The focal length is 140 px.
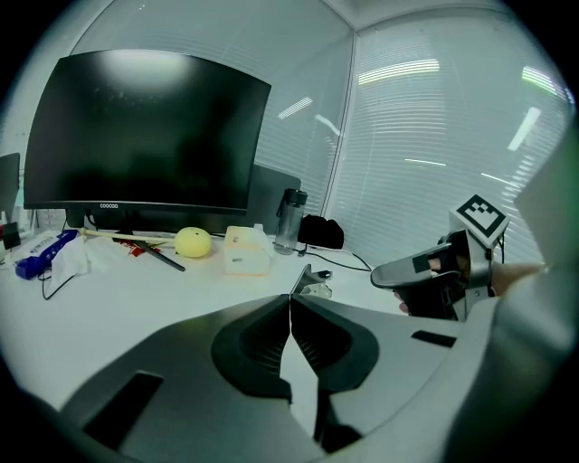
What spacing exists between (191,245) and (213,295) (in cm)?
12.9

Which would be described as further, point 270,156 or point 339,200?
point 339,200

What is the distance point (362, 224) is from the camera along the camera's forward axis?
0.567 metres

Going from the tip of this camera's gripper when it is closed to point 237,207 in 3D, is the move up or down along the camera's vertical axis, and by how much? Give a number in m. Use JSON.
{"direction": "up", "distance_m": 0.109}

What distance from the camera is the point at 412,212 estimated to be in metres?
0.402

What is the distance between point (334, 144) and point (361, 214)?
0.405m

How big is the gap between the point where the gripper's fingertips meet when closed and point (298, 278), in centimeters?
20.8

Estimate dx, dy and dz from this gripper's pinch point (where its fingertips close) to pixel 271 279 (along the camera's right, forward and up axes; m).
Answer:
(-0.043, 0.175, -0.055)

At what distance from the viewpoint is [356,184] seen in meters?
0.591

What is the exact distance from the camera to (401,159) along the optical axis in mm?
422

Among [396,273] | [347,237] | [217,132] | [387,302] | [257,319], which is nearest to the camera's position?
[257,319]

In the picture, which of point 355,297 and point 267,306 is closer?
point 267,306

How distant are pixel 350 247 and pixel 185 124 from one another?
0.715 meters

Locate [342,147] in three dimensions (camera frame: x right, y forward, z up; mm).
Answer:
(287, 633, 437)

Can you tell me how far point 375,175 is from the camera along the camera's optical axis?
516mm

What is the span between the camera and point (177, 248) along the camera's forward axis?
25.3 cm

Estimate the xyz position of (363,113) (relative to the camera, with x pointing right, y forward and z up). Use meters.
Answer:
(0.393, 0.532, 0.613)

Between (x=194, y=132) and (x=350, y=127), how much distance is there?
0.749m

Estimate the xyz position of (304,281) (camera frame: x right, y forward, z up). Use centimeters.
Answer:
(3.7, 29.9, -11.8)

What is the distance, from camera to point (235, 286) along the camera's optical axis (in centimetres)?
23.9

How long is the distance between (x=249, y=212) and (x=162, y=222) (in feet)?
0.884

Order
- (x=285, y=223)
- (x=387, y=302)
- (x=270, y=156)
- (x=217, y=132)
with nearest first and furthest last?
(x=217, y=132) < (x=387, y=302) < (x=285, y=223) < (x=270, y=156)

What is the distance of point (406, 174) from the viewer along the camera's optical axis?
1.349ft

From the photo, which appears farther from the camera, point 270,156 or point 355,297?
point 270,156

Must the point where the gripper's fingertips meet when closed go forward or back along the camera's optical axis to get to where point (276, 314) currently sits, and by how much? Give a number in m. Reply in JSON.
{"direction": "back", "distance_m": 0.026}

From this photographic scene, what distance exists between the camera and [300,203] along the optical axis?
39.0 centimetres

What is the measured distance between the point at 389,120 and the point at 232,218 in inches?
30.99
